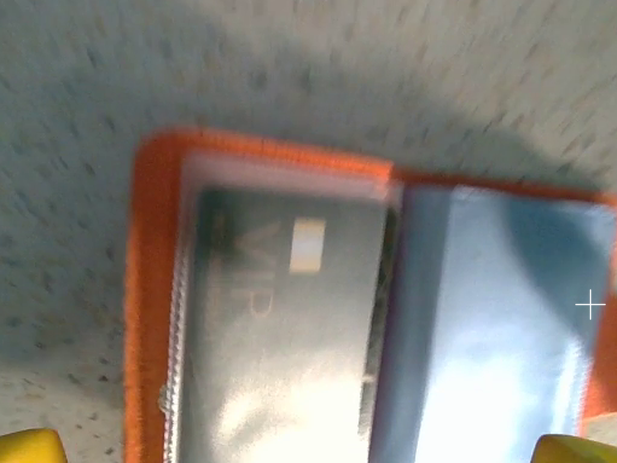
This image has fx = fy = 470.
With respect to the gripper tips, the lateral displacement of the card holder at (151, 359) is 3 cm to the left.
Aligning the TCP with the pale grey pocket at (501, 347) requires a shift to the right.
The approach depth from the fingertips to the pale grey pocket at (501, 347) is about 4 cm.
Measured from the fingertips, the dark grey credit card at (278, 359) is 2 cm away.
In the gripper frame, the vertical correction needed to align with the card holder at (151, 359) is 2 cm up.
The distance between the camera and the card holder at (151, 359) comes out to 9 cm.
